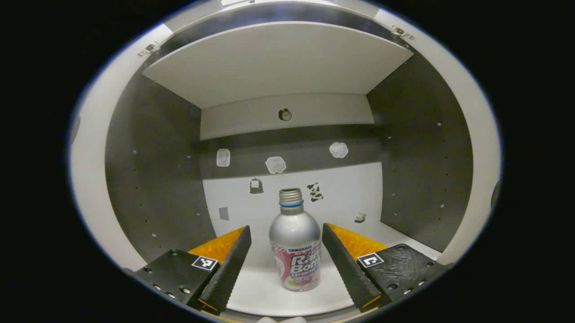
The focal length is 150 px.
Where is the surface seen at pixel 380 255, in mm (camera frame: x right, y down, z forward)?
(62, 70, 60)

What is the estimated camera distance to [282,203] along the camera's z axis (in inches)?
5.62

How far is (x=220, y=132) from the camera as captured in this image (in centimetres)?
32.3

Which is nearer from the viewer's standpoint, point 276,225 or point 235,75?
point 276,225

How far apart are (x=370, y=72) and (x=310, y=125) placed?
21.1cm

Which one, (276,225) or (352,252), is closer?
(352,252)

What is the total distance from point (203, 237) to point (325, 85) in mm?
516

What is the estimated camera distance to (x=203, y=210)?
300 mm

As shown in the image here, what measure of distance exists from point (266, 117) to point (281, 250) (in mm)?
306

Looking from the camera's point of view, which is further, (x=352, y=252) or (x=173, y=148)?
(x=173, y=148)

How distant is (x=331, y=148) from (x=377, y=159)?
137mm

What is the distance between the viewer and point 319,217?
324mm

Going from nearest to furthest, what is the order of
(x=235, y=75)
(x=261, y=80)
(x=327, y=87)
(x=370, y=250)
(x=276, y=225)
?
(x=370, y=250)
(x=276, y=225)
(x=235, y=75)
(x=261, y=80)
(x=327, y=87)

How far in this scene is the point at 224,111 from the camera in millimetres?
325

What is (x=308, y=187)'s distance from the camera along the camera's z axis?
1.063 ft

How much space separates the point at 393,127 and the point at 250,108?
34.7cm

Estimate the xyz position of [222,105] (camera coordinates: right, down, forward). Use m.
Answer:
(-0.173, -0.177, 0.325)

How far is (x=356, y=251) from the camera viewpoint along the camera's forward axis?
3.16 inches

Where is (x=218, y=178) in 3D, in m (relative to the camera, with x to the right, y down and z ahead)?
(-0.166, 0.042, 0.321)

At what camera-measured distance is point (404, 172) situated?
0.232 metres

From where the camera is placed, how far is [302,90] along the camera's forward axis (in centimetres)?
31.5

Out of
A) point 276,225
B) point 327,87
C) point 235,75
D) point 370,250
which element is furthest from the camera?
point 327,87

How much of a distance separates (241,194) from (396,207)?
0.382 m
